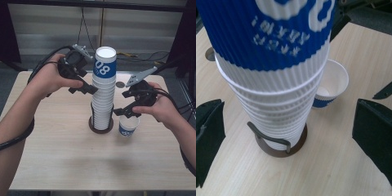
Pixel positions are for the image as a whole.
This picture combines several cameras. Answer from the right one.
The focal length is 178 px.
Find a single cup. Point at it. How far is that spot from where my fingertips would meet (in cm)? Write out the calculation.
Where the fingertips would meet: pixel (286, 109), depth ≈ 11.4 cm
Single cup: pixel (331, 83), depth ≈ 36.8 cm
Ahead = object depth − fingertip depth = 36.8 − 11.4 = 25.4 cm
Right of the fingertips ≈ 11.6 cm
Down from the fingertips ≈ -3.7 cm
Total distance = √(ahead² + right² + down²) = √(25.4² + 11.6² + (-3.7)²) = 28.2 cm
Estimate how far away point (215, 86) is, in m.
0.425
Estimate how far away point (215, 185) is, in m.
0.336
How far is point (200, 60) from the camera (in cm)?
45.8
